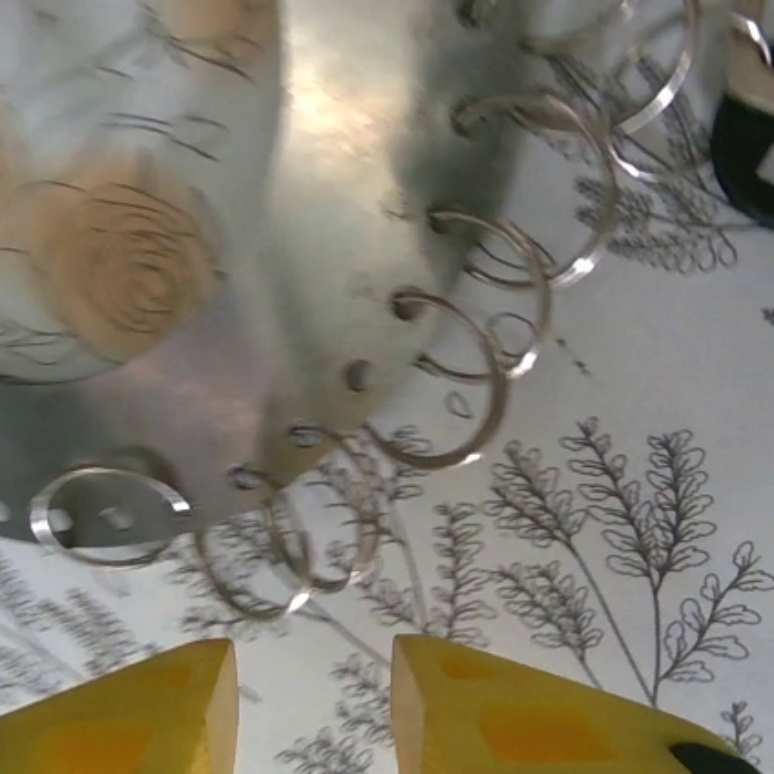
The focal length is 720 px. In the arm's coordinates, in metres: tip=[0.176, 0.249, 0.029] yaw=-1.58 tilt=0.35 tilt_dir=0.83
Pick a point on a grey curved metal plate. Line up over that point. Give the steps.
Grey curved metal plate: pixel (380, 53)
Going straight down, the gripper lands at: (342, 612)
Error right in the picture ≈ 0.005 m
Error up in the picture ≈ 0.078 m
Picture right, in the arm's axes = (cos(yaw), sin(yaw)) = (cos(-1.58), sin(-1.58)) = (-0.009, -1.000)
Picture up, in the arm's axes = (-sin(yaw), cos(yaw)) = (1.000, -0.009)
Move = error right × picture right + error up × picture up = 0.005 × (-0.009, -1.000) + 0.078 × (1.000, -0.009) = (0.078, -0.006) m
Target = tip + move = (0.176, 0.249) + (0.078, -0.006) = (0.254, 0.243) m
Distance to move = √(0.078² + (-0.006)²) = 0.078 m
Lined up already (within 0.02 m)? 0.078 ≥ 0.02, so no
